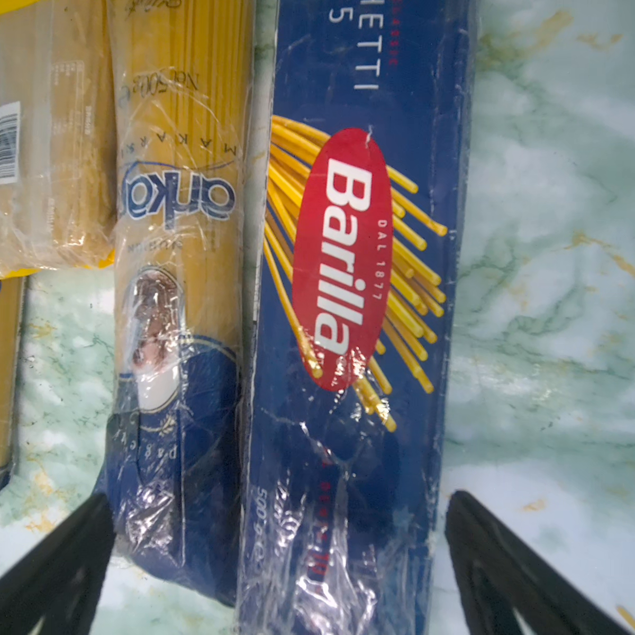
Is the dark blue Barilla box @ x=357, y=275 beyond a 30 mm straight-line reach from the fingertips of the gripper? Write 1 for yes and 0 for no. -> 1
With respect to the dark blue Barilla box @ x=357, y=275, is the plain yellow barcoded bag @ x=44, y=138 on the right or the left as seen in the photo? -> left
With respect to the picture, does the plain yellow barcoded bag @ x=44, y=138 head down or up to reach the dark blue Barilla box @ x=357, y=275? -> down
